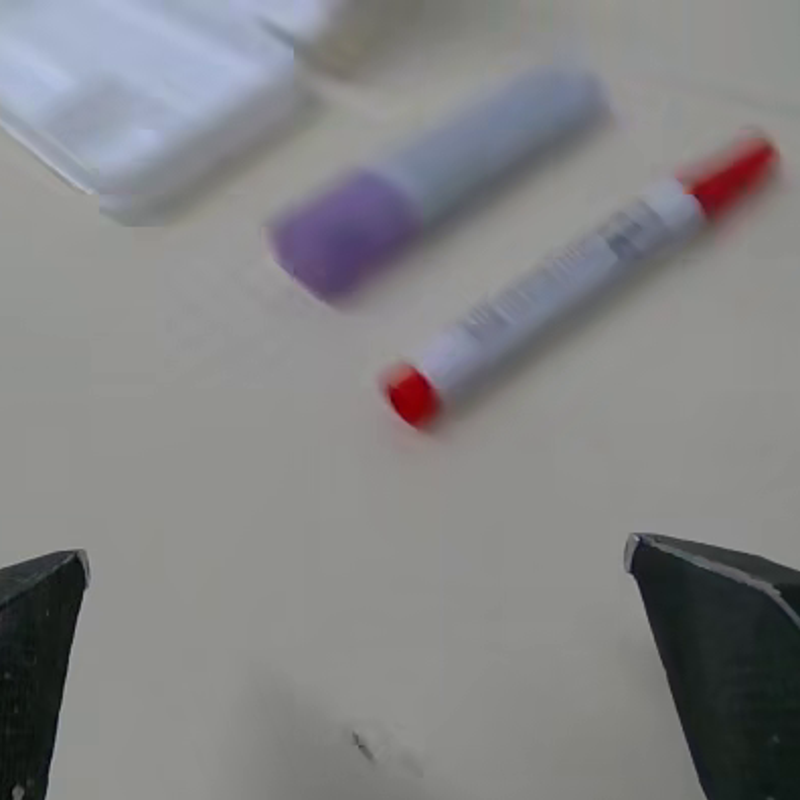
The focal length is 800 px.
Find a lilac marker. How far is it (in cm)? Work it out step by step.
Pixel: (341, 237)
Opposite edges: (418, 138), (460, 205)
Apparent size = √((460 − 418)² + (205 − 138)²) = 79 px
True size ≈ 2.4 cm
Distance = focal length × true size / apparent size = 800 × 2.4 / 79 = 24.3 cm
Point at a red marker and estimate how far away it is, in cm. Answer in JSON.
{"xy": [673, 207], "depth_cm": 21.1}
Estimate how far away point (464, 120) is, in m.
0.241
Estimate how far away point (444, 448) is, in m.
0.193
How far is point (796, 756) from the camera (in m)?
0.070
